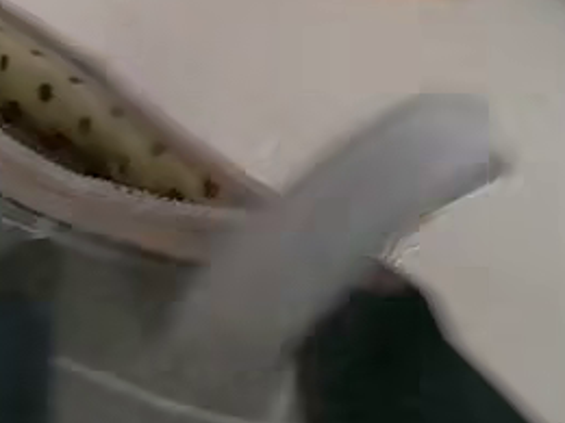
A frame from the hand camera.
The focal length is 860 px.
What's the z-distance of point [411, 419] from the camera? Roughly is fine.

73 millimetres

How far is point [342, 274] from where the picture was taken? Roughly is fine.

81 millimetres

Could you work out the distance between point [342, 274] and point [18, 18]? Roughly is fine.

126 millimetres

how far point [411, 419] from point [196, 207]
Roughly is fine.

39 millimetres

I want to know how far point [18, 18] is from the camera. Roughly is fine.

179 millimetres

Taking 200 millimetres as the threshold, is point [196, 207] beyond it from the camera? Yes or no?

no

Estimate depth: point [90, 287]. Roughly is fine.

105 millimetres

